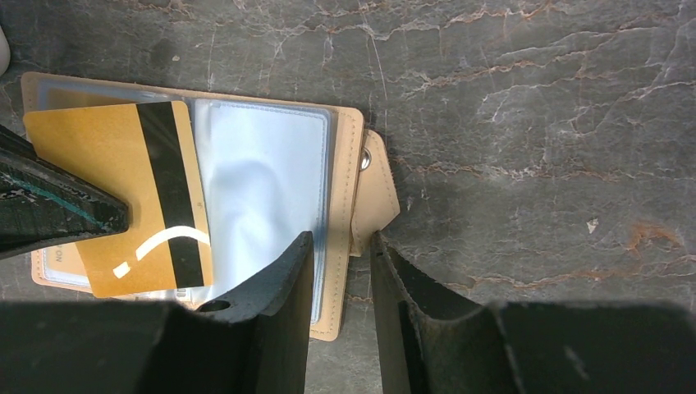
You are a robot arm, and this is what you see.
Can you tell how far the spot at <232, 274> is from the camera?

Estimated at 6.5 inches.

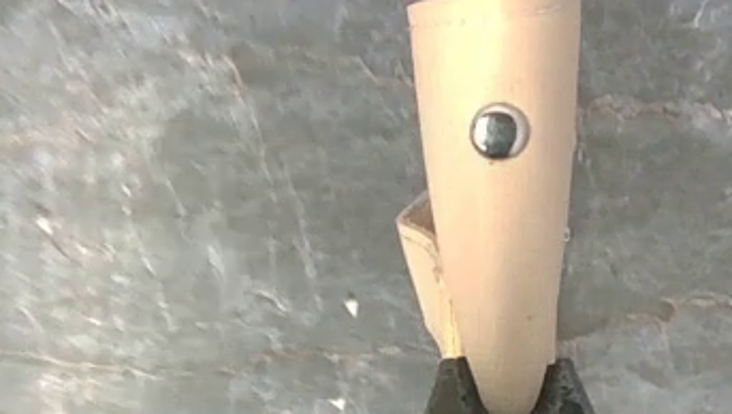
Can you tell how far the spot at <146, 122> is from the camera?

Estimated at 8.7 inches.

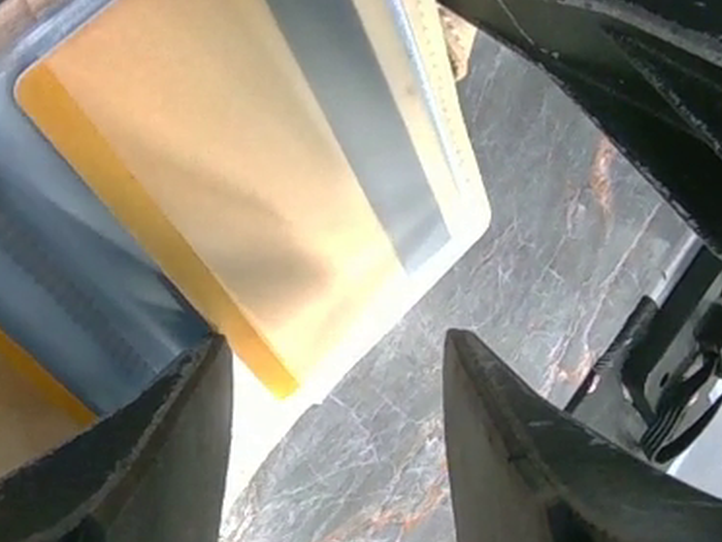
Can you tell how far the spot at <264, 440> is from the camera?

Estimated at 6.6 inches.

